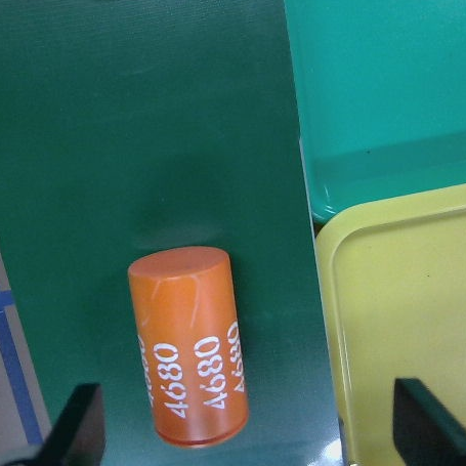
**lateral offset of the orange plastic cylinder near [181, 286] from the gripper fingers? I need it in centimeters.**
left by 2.3

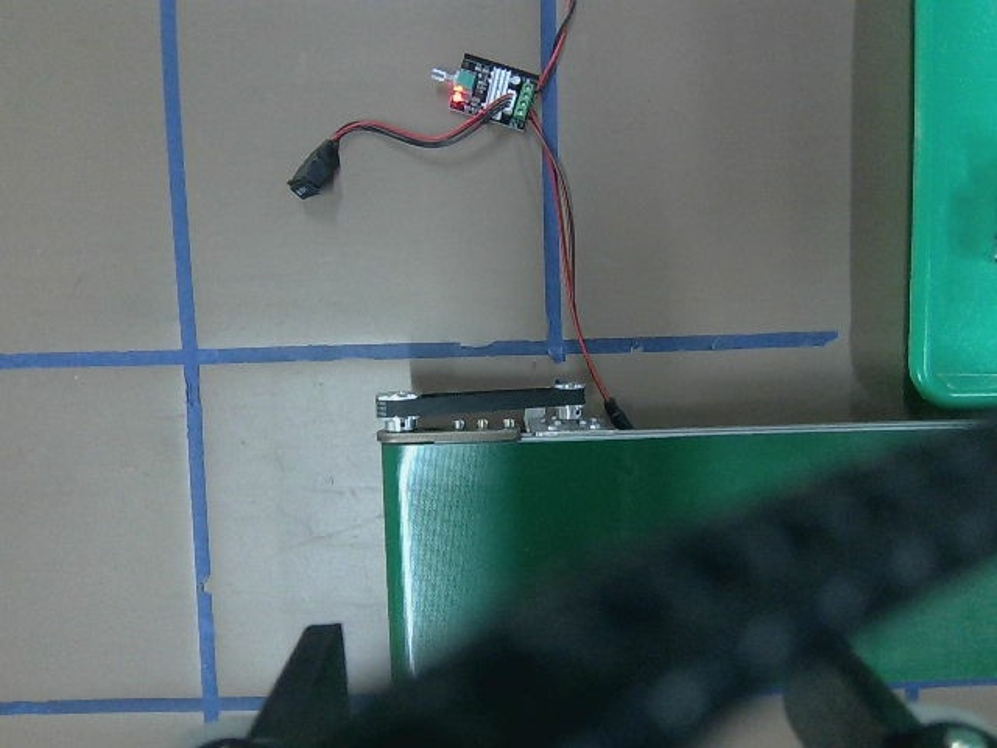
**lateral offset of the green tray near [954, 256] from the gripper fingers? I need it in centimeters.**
right by 28.0

